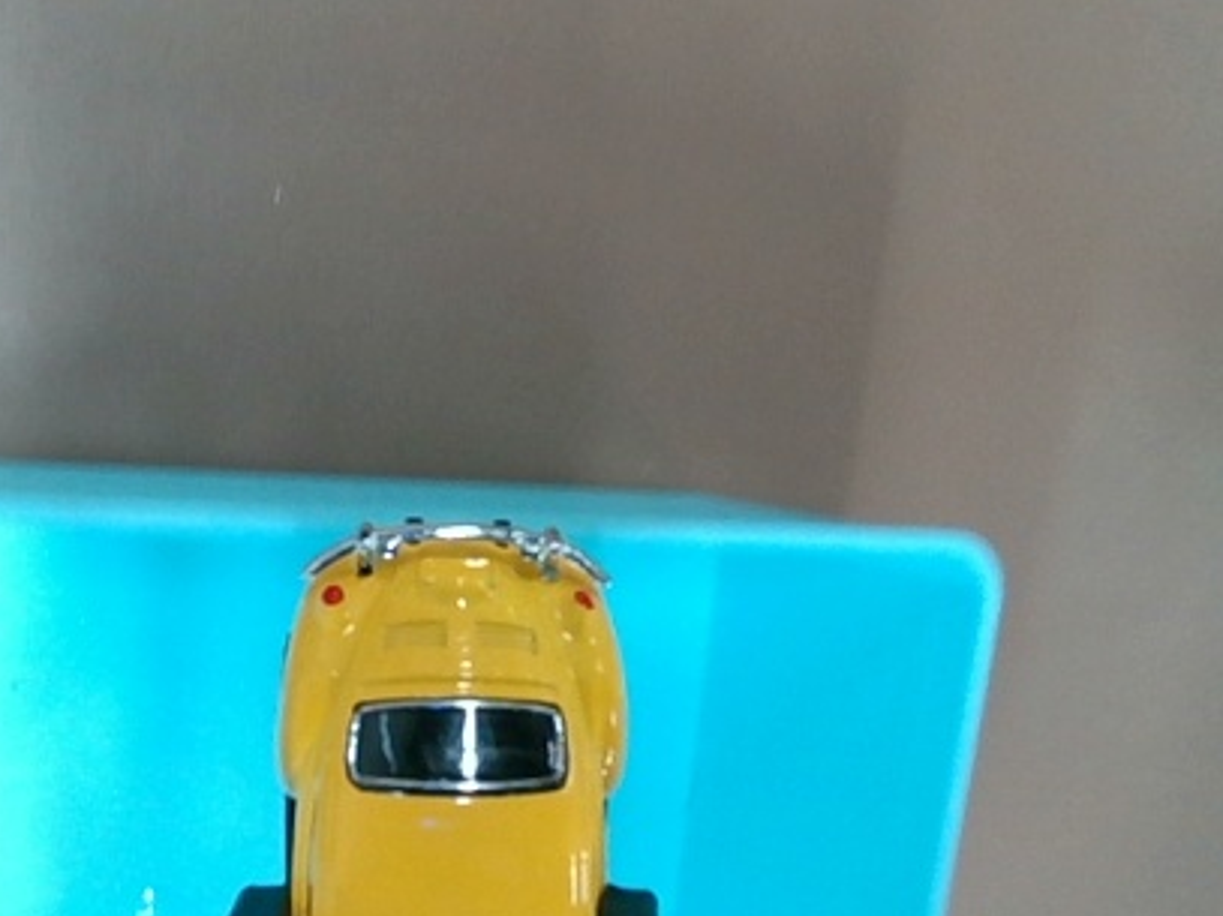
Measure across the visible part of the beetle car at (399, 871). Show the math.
Actual span: about 4.0 cm
Edges: (288, 870), (604, 873)
Span in pixels = sqrt((604 - 288)^2 + (873 - 870)^2) = 316 px
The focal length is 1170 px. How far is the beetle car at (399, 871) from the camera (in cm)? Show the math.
Distance = focal length * actual span / span in pixels = 1170 * 4.0 / 316 = 14.8 cm
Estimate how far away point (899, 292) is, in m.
0.338
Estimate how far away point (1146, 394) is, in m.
0.377
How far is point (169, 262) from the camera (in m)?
0.269
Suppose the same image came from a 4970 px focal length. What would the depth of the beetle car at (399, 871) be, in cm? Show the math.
Distance = focal length * actual span / span in pixels = 4970 * 4.0 / 316 = 62.9 cm
